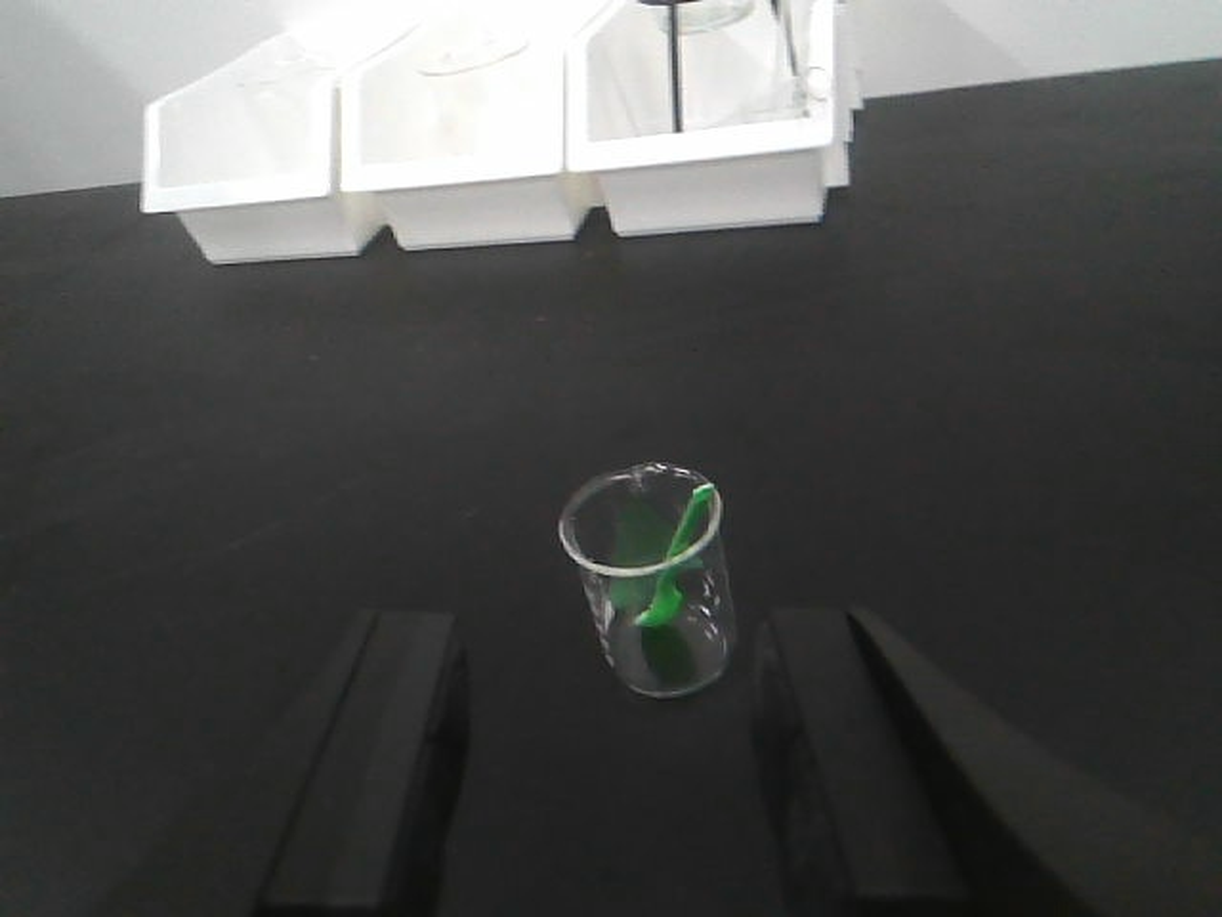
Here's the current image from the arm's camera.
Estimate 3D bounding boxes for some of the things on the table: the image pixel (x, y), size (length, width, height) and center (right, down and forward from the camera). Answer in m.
- clear glass cup: [697, 633]; [0.050, 0.047, 0.063]; [0.015, 0.042, 0.301] m

